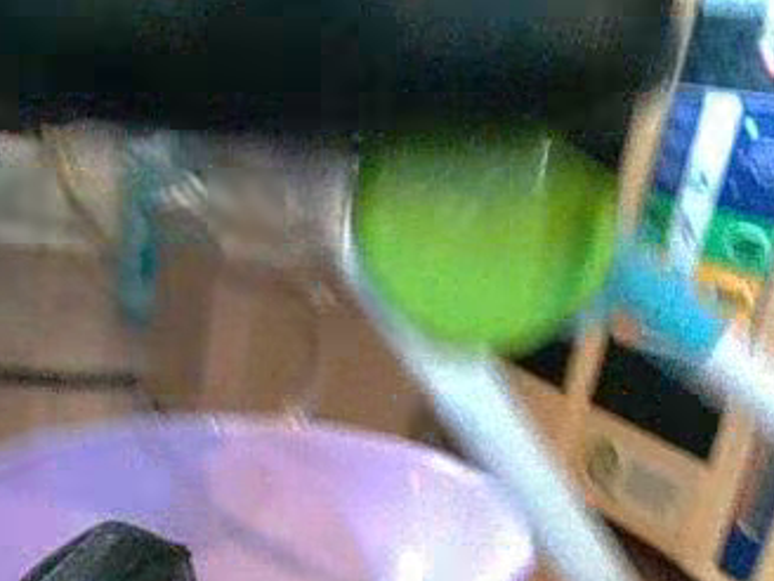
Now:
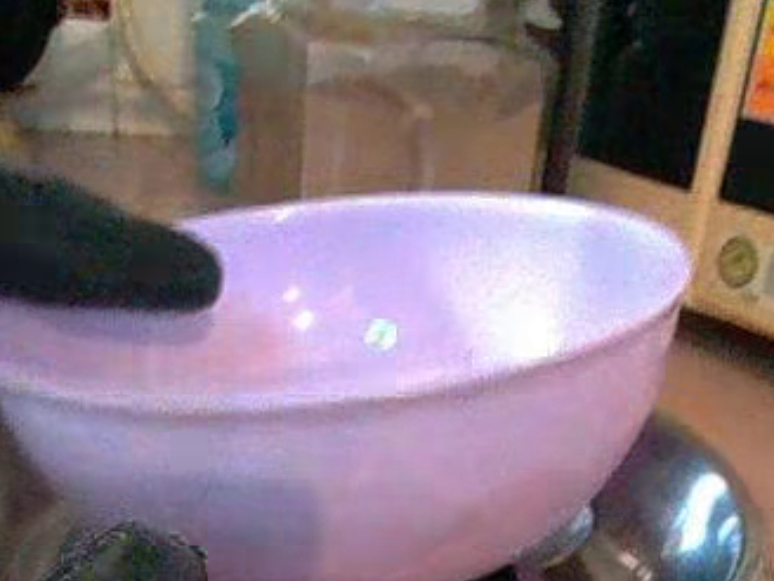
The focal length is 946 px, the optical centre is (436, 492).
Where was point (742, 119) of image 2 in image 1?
[612, 339]
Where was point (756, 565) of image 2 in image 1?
out of view
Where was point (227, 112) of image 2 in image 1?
[148, 258]
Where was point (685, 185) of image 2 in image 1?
[560, 385]
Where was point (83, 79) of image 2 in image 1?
[11, 195]
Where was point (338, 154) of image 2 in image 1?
[244, 336]
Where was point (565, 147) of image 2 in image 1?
hidden
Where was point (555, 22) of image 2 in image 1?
hidden
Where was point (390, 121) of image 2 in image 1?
[295, 311]
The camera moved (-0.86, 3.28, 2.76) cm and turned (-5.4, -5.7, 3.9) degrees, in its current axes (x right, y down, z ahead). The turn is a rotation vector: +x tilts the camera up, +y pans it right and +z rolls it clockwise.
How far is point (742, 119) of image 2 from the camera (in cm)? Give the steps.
Same point in image 1: (612, 339)
Lens distortion: small
With the camera's turn undone = (612, 339) rotated by (5.4, 5.7, -3.9) degrees = (702, 225)
Disparity in y = 225 - 119 = 106 px
Pixels from centre = 225 - 492 = -267 px
Depth = (focal length · move down - pixels from centre · move ahead) / disparity = (946 · 3.28 - (-267) · 2.76) / 106 = (3102.88 - (-736.92)) / 106 = 3839.8 / 106 = 36.2 cm
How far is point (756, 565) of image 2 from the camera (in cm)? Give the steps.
Same point in image 1: out of view, so can't triangulate
Depth ≈ 18.2 cm
